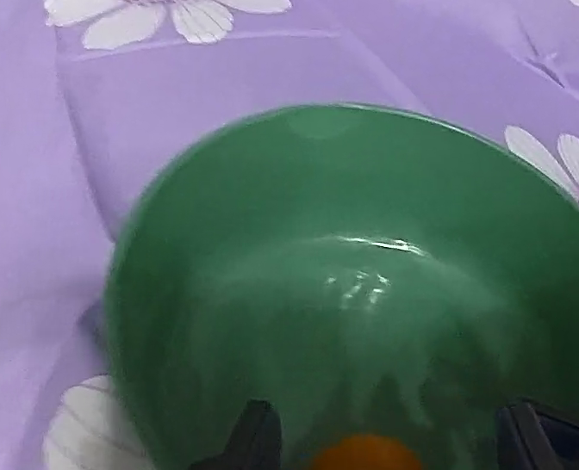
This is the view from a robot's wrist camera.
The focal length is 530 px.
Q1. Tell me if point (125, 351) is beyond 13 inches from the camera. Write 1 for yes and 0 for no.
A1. 0

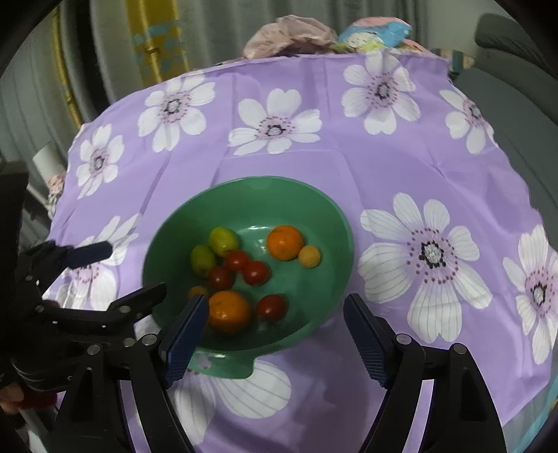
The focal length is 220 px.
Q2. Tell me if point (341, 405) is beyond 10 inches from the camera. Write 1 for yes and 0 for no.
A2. 0

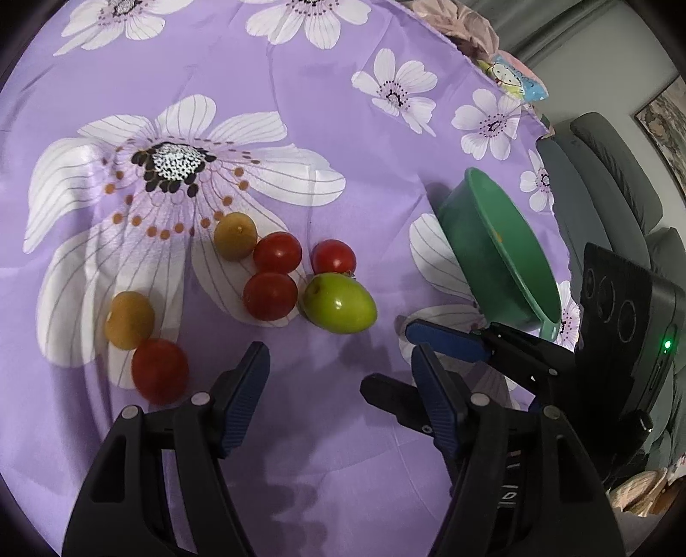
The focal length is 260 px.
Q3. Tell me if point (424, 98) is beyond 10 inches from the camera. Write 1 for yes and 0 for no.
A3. 1

